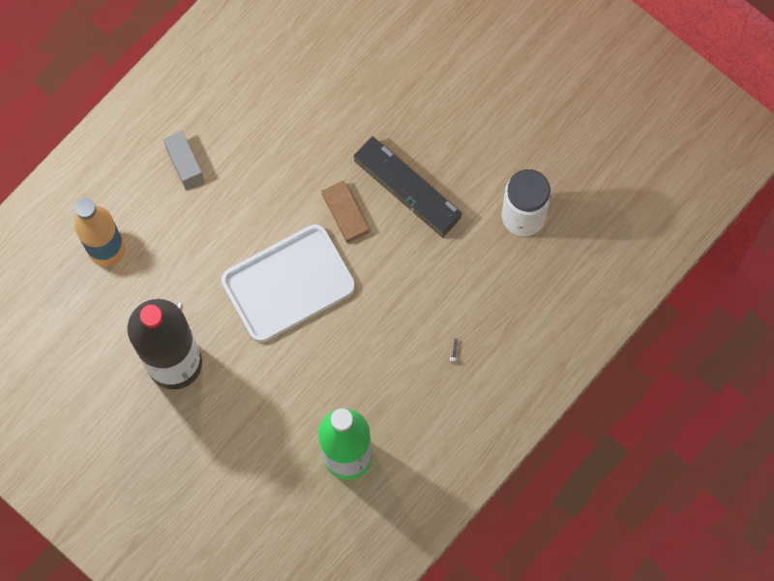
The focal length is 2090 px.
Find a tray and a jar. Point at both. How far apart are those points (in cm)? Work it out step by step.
Tray: at (287, 283), depth ≈ 332.0 cm
Jar: at (526, 202), depth ≈ 320.2 cm
Difference in the image plane ≈ 39.1 cm
Depth difference = 332.0 - 320.2 = 11.8 cm
Distance = sqrt(difference in the image plane^2 + depth difference^2) = sqrt(39.1^2 + 11.8^2) = 40.8 cm
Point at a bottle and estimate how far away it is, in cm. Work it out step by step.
Position in the image: (98, 233)
Opposite edges: (80, 239), (114, 222)
Size in the image = sqrt((114 - 80)^2 + (239 - 222)^2) = 38 px
Physical size ≈ 5.7 cm
Distance = focal length * physical size / size in the image = 2090 * 5.7 / 38 = 313.5 cm
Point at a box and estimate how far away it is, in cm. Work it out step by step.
Position in the image: (407, 187)
Opposite edges: (361, 147), (453, 226)
Size in the image = sqrt((453 - 361)^2 + (226 - 147)^2) = 121 px
Physical size ≈ 19.5 cm
Distance = focal length * physical size / size in the image = 2090 * 19.5 / 121 = 336.8 cm
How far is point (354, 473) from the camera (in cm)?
319.3
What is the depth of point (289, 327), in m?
3.299
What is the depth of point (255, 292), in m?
3.317
